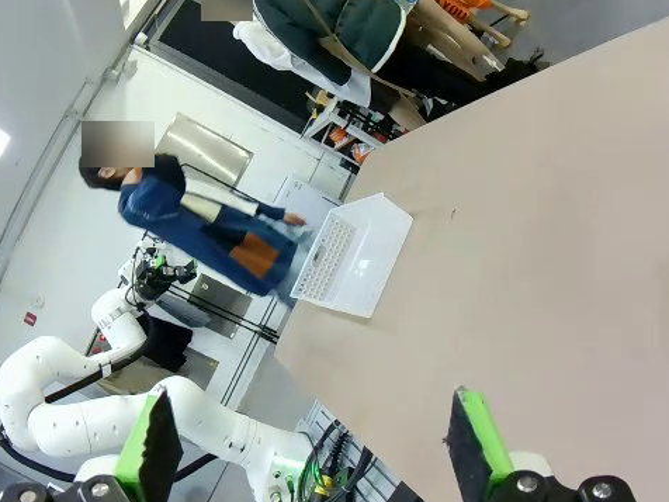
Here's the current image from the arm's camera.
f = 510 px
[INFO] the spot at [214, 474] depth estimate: 4.2 meters
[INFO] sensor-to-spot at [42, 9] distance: 2.3 meters
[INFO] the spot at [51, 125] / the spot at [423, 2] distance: 2.9 meters
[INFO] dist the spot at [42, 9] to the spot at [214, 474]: 3.9 meters
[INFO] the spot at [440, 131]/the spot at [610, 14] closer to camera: The spot at [440, 131]
